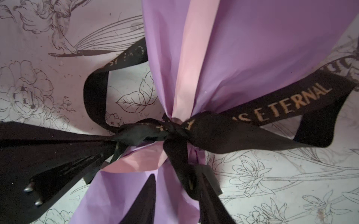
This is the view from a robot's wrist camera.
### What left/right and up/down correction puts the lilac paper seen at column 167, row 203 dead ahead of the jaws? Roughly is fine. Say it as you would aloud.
Left six millimetres / down thirteen millimetres.

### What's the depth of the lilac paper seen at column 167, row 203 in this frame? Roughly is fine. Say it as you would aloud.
Ninety-three millimetres.

